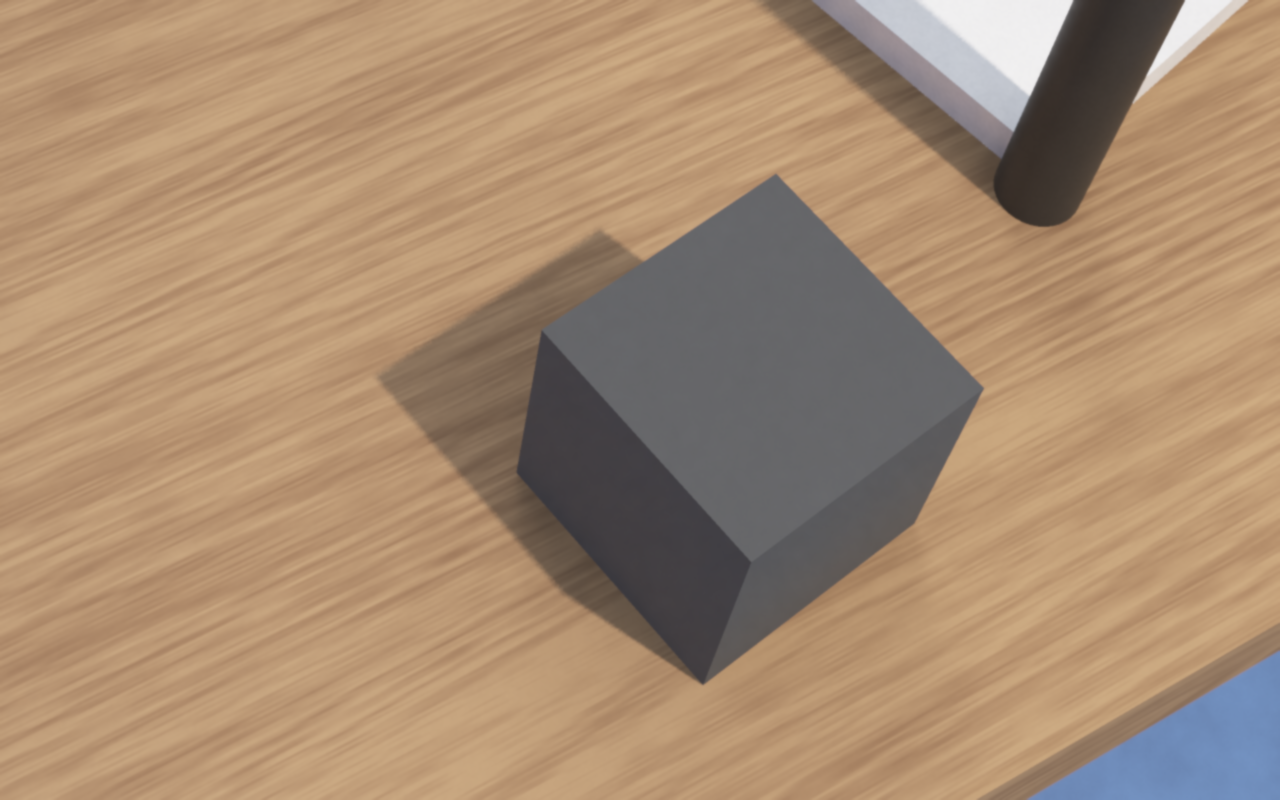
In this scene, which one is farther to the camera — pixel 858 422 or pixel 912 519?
pixel 912 519

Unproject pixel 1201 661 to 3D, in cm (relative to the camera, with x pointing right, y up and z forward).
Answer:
(8.9, -4.2, 39.0)

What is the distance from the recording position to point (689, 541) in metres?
0.349

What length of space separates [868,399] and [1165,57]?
0.120 metres

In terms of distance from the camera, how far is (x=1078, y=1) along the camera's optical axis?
0.381 metres

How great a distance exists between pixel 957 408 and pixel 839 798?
6.4 cm

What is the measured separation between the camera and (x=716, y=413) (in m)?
0.346

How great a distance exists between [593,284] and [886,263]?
0.051 metres

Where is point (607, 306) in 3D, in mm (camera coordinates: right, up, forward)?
(-5, 13, 352)

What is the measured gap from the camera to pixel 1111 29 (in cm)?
37.6

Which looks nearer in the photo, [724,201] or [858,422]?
[858,422]

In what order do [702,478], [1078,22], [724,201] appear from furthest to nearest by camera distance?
[724,201] > [1078,22] > [702,478]

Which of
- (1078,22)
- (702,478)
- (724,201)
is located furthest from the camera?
(724,201)

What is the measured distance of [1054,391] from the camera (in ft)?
1.341

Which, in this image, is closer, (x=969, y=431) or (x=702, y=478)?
(x=702, y=478)

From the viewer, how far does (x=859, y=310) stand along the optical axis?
0.357 metres

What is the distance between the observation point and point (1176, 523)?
400mm

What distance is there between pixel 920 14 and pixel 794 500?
0.126 meters

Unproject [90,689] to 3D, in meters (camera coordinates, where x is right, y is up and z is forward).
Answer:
(-0.082, -0.043, 0.363)

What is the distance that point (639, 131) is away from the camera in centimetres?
42.3

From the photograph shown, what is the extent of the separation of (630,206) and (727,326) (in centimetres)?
6.8

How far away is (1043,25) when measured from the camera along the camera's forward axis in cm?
43.5

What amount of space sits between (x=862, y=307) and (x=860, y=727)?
0.218ft
